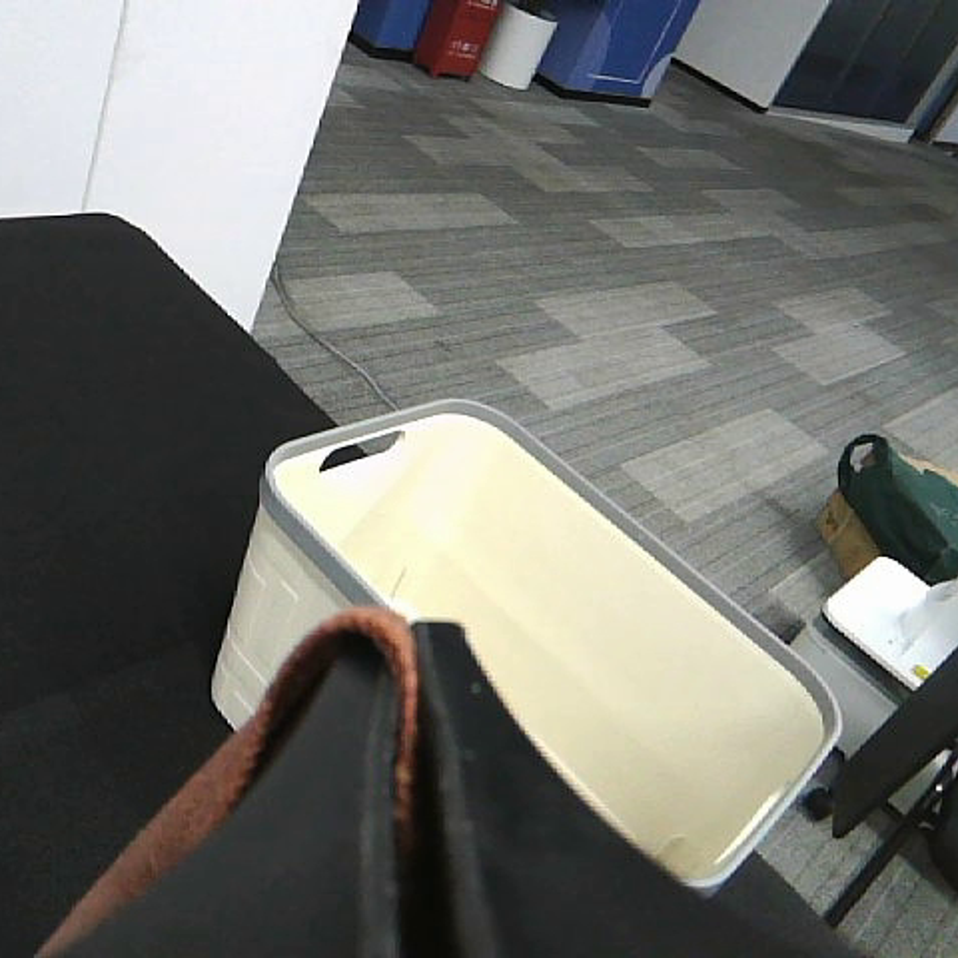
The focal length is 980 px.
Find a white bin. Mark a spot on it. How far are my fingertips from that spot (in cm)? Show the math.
Where the fingertips would meet: at (396, 693), depth ≈ 12.1 cm
White bin: at (673, 713), depth ≈ 71.9 cm
Ahead = object depth − fingertip depth = 71.9 − 12.1 = 59.8 cm
Right of the fingertips ≈ 20.0 cm
Down from the fingertips ≈ 17.0 cm
Distance = √(ahead² + right² + down²) = √(59.8² + 20.0² + 17.0²) = 65.3 cm
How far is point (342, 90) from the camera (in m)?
4.41
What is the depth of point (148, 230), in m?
1.37
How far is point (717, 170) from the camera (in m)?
5.47
